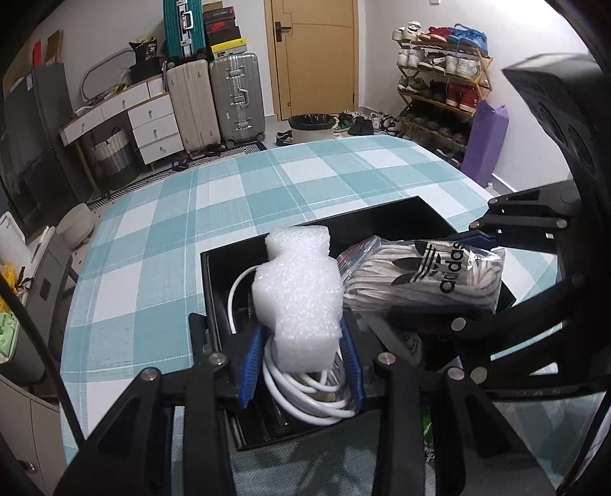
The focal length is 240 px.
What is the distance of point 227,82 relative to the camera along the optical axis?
4.059 feet

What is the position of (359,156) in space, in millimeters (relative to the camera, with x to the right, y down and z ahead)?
(102, -182, 404)

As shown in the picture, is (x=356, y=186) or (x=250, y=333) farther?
(x=356, y=186)

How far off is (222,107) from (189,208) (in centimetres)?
149.7

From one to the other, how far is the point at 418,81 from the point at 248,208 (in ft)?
5.500

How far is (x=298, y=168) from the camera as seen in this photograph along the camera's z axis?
37.4cm

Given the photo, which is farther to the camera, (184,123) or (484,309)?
(184,123)

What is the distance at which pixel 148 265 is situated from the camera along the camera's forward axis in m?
0.235

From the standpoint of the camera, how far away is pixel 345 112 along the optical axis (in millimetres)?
1970

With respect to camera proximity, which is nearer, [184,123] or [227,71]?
[227,71]

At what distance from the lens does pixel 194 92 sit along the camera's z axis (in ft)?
3.953

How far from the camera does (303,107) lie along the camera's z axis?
6.619 feet

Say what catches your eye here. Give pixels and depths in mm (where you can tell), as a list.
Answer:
- shoe rack (439,76)
- coiled white cable (306,397)
- black box (382,225): 181 mm
- white foam block (300,301): 88 mm

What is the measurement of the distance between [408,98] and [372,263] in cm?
197.3

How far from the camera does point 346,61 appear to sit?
175.2cm

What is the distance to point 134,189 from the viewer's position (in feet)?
4.256

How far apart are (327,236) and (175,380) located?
109mm

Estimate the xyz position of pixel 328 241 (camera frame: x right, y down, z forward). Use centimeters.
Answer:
(1.4, -0.7, 13.6)
